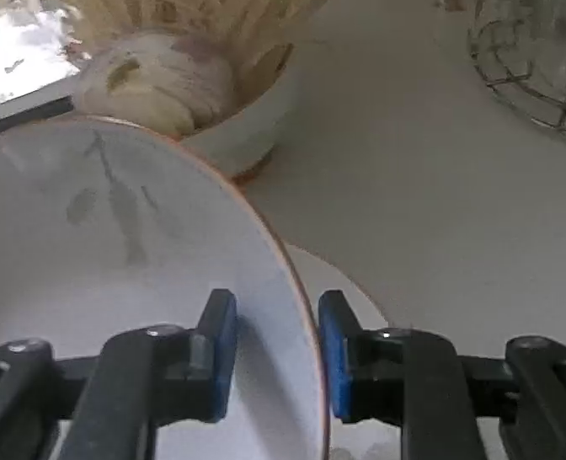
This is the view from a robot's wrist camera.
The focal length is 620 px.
Estimate the camera's range to the spot at pixel (165, 295). [inches] Just the number.
7.1

Estimate the camera's range to the spot at pixel (508, 368). [inches] Just the number.
3.5

Estimate the camera's range to the spot at pixel (202, 374). [inches] Just the number.
3.8

Estimate the camera's range to the spot at pixel (169, 309). [inches] Just the number.
7.0

Estimate the camera's range to the spot at pixel (352, 189). [inches] Just the number.
12.3

Estimate the camera's range to the spot at pixel (528, 125). [inches] Just the number.
11.9

